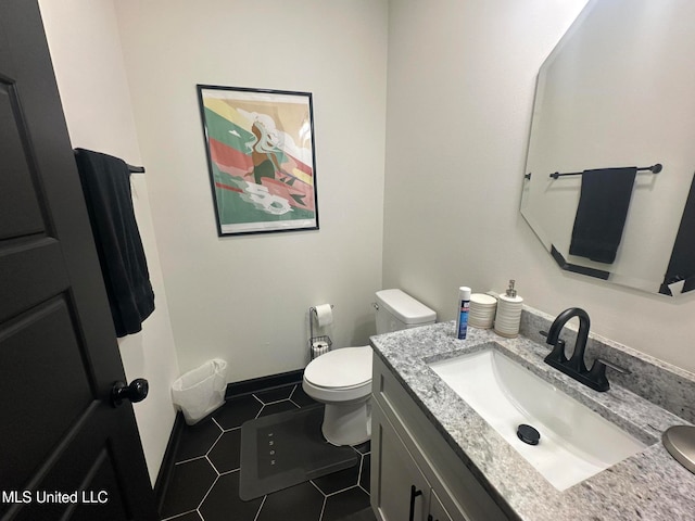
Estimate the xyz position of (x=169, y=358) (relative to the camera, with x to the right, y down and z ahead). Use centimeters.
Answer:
(-108, 60, 169)

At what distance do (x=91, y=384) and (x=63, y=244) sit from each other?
32 cm

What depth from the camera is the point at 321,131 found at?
5.93ft

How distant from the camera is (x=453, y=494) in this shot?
0.68m

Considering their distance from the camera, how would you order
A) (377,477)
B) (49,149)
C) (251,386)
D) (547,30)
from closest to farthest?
(49,149) < (547,30) < (377,477) < (251,386)

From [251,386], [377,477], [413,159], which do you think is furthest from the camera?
[251,386]

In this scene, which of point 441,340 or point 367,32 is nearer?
point 441,340

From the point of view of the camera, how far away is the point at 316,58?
1702 millimetres

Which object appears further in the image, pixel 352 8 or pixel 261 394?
pixel 261 394

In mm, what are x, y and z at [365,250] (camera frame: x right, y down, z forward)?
(137, -79, 2113)

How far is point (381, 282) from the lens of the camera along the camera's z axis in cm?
222

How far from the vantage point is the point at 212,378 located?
5.91 ft

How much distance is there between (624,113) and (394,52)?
1.43 m

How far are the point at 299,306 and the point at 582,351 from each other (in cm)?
161

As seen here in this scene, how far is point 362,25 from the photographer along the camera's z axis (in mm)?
1740

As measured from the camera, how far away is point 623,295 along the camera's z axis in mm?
788

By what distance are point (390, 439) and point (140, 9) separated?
2.28m

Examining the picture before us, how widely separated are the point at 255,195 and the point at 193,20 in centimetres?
94

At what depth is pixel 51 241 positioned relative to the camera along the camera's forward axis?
550mm

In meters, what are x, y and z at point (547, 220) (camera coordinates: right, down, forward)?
(0.70, -0.14, 0.97)

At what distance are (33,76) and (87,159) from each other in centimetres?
46

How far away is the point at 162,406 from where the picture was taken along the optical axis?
151 cm

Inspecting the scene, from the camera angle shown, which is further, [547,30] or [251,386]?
[251,386]
